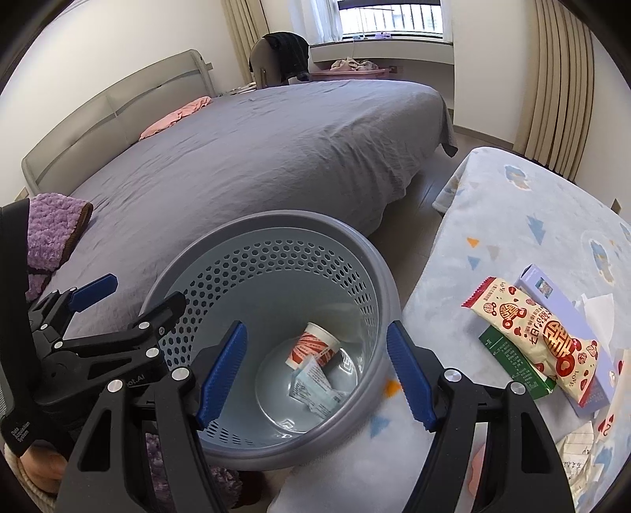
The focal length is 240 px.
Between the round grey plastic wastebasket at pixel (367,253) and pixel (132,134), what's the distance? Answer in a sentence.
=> A string stretched from the round grey plastic wastebasket at pixel (367,253) to pixel (132,134) would measure 2.204 metres.
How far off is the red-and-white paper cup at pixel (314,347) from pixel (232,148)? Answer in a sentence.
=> The segment joining pixel (232,148) and the red-and-white paper cup at pixel (314,347) has a length of 0.421 metres.
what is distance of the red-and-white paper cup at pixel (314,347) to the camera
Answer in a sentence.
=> Judging by eye, the red-and-white paper cup at pixel (314,347) is 0.373 metres from the camera.
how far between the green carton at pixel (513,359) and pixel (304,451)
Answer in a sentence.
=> The 3D distance between the green carton at pixel (513,359) and pixel (304,451) comes to 0.161 metres.
